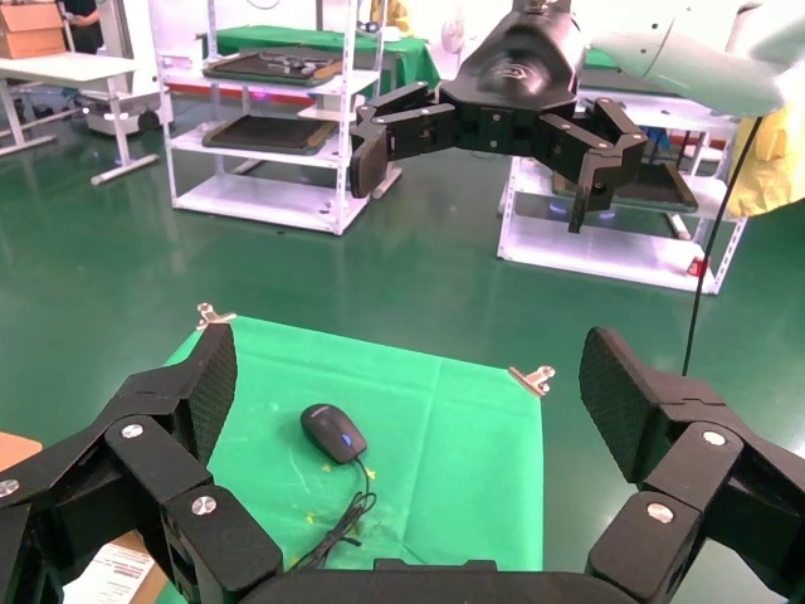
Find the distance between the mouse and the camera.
Roughly 0.71 m.
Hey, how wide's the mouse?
Roughly 0.05 m.
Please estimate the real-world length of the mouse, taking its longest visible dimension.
Roughly 0.09 m.
